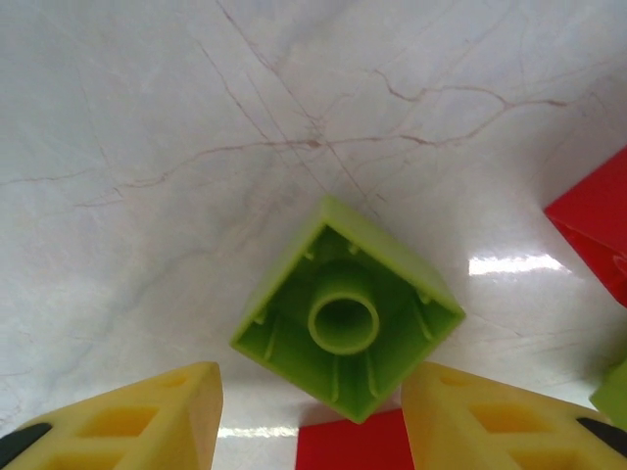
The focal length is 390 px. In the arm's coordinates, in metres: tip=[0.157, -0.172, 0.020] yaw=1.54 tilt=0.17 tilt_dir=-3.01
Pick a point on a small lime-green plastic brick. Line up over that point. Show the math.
Small lime-green plastic brick: at (345, 311)
Where the gripper would land: (311, 381)
Gap right in the image ≈ 0.008 m
Gap up in the image ≈ 0.019 m
Image right, in the arm's axes = (cos(yaw), sin(yaw)) = (cos(1.54), sin(1.54)) = (0.031, 1.000)
Image up, in the arm's axes = (-sin(yaw), cos(yaw)) = (-1.000, 0.031)
Move = gap right × image right + gap up × image up = 0.008 × (0.031, 1.000) + 0.019 × (-1.000, 0.031) = (-0.019, 0.009) m
Goal = tip + move = (0.157, -0.172) + (-0.019, 0.009) = (0.138, -0.163) m
Length of the move = √((-0.019)² + 0.009²) = 0.021 m
Lined up already (within 0.02 m)? 0.021 ≥ 0.02, so no
